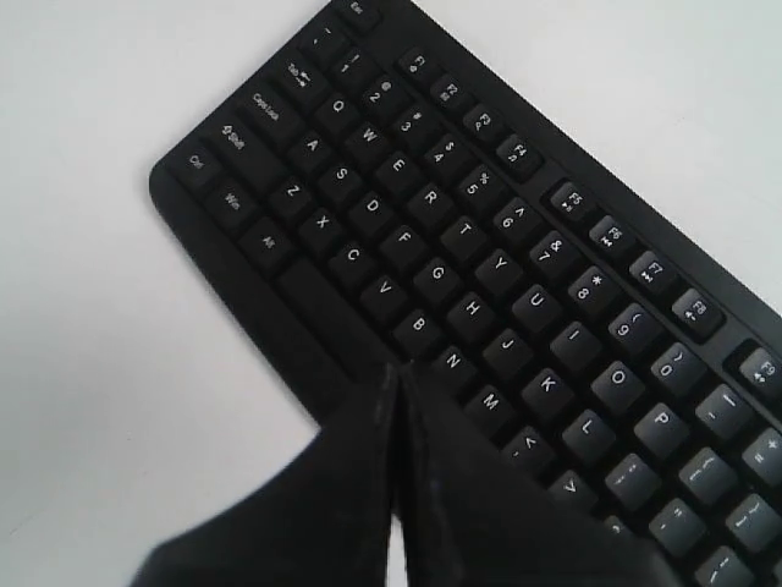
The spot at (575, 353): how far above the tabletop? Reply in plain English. The spot at (575, 353) is 2 centimeters above the tabletop.
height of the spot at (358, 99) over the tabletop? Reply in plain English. The spot at (358, 99) is 2 centimeters above the tabletop.
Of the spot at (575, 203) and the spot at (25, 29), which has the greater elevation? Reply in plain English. The one that's higher is the spot at (575, 203).
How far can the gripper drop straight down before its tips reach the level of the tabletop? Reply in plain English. The fingertips are 12 centimeters off the tabletop.
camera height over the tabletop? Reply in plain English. The lens's height over the tabletop is 24 centimeters.
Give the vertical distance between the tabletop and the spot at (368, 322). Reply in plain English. The spot at (368, 322) is 2 centimeters above the tabletop.
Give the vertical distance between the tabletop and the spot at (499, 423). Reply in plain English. The spot at (499, 423) is 2 centimeters above the tabletop.
